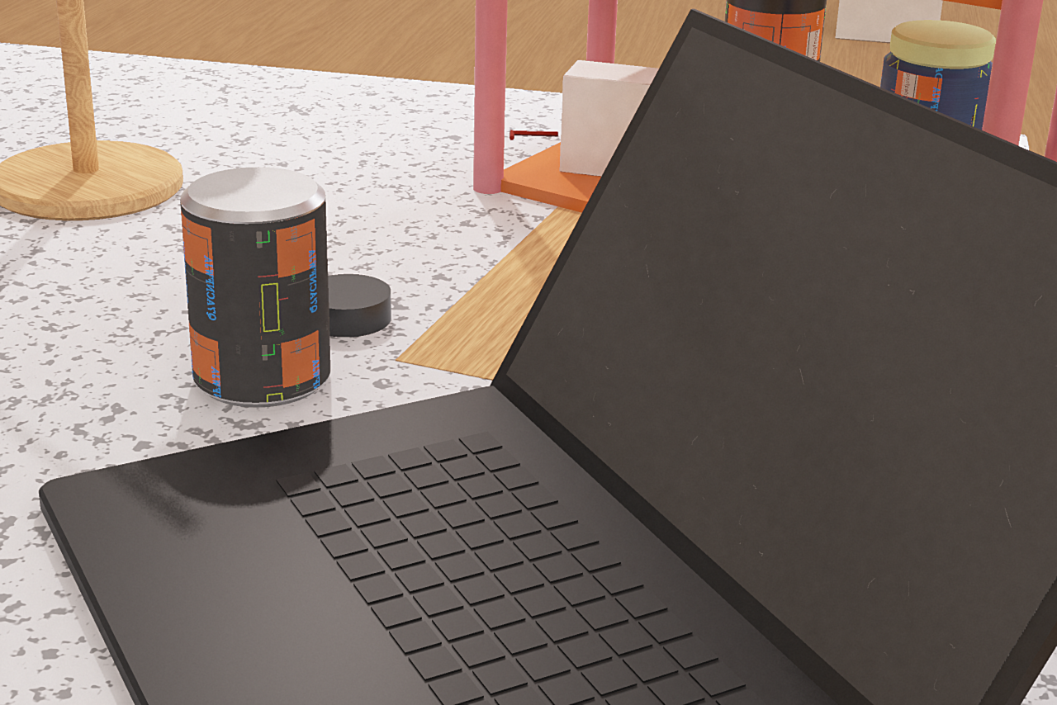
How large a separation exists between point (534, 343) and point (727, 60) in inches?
6.83

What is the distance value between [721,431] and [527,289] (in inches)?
12.03

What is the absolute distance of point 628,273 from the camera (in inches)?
31.33

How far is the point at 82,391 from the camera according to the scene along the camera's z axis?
0.86 m

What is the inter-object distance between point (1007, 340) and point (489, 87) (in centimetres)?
57.0

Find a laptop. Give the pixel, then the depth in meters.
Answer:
(658, 446), 0.742 meters

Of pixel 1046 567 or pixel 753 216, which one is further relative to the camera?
pixel 753 216

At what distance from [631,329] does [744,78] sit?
0.13 meters

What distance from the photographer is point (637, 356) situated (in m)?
0.77

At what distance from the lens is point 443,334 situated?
0.94 meters

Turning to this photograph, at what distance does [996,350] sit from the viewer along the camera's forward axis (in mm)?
614

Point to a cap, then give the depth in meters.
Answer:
(357,305), 0.929 meters

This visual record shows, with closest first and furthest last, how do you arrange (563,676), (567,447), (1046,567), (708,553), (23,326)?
(1046,567), (563,676), (708,553), (567,447), (23,326)

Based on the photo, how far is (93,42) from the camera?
4114mm

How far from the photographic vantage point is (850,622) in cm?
62.9

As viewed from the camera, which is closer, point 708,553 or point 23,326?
point 708,553

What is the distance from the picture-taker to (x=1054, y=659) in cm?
67.2

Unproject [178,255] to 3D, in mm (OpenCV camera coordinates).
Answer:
(-223, -62, 1033)

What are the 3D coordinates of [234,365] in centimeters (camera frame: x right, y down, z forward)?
(-15.2, 0.7, 83.7)
